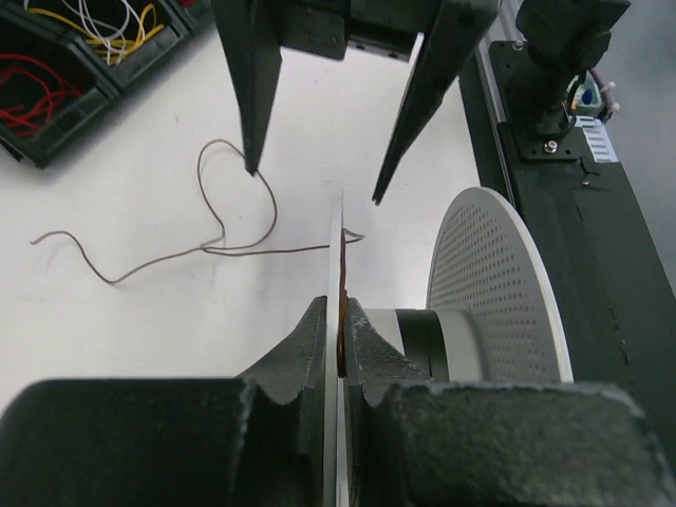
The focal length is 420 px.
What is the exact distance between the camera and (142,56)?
18.61 inches

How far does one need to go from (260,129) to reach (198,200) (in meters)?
0.228

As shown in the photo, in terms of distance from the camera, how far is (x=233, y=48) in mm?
199

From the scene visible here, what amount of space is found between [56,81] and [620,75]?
702 millimetres

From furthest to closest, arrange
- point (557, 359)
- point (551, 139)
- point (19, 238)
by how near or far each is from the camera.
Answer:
point (551, 139)
point (19, 238)
point (557, 359)

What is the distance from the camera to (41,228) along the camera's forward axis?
1.354 feet

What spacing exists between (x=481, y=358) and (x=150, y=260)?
1.105ft

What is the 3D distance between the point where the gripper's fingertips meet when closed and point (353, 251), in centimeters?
26.5

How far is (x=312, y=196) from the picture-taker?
441mm

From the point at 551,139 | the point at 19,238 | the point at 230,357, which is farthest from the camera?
the point at 551,139

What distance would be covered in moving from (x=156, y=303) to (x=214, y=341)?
0.224 ft

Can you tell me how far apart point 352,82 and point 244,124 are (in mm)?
334

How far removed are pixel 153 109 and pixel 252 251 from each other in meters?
0.231

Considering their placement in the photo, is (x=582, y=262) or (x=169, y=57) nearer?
(x=582, y=262)

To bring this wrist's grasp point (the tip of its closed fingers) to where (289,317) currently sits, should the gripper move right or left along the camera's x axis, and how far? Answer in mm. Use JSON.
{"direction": "left", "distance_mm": 45}

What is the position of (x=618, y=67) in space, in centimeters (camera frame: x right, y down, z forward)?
(37.0, -25.7, 54.5)

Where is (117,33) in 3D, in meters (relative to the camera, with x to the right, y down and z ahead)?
(-0.268, -0.273, 0.494)

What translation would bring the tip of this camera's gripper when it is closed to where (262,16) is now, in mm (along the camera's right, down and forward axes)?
(-36, -134, 48)

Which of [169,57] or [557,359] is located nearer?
[557,359]

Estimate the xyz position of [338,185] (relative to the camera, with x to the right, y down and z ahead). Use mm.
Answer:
(-2, -80, 448)

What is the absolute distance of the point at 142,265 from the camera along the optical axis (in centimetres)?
39.9

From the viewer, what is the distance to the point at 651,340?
1.243ft

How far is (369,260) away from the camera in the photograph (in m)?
0.409

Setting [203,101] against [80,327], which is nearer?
[80,327]

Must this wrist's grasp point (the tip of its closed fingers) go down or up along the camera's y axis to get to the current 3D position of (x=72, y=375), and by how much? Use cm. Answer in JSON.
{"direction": "down", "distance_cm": 8.2}

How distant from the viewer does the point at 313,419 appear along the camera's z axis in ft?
0.217

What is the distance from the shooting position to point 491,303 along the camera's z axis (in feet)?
0.544
